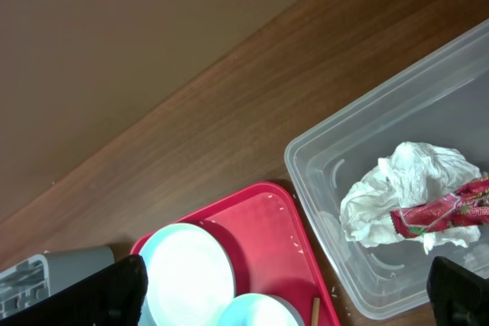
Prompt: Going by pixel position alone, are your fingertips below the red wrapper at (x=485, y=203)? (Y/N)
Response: Y.

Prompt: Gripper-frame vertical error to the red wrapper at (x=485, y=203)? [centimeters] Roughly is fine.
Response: 9 down

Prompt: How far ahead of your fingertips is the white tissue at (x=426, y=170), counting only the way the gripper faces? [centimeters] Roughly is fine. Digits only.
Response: 22

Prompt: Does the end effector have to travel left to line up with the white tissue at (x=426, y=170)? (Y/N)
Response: N.

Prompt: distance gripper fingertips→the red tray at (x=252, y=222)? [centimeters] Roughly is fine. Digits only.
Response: 33

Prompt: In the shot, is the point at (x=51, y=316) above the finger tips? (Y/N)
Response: N.

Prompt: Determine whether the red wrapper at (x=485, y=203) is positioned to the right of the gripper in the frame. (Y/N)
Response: Y.

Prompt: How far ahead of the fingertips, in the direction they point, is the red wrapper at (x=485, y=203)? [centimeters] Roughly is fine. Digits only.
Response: 18

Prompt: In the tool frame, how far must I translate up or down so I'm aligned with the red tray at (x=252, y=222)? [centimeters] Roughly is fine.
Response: 18 down

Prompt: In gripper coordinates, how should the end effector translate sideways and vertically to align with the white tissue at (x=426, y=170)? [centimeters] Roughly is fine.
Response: 15 to the right, 7 down

